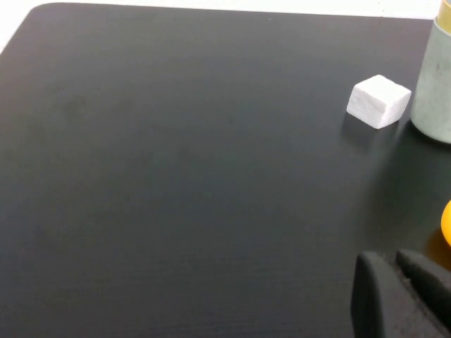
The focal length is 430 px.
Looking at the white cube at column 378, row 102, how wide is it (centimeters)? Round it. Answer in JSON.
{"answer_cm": 5}
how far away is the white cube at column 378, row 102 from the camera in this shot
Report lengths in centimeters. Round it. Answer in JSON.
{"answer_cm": 36}
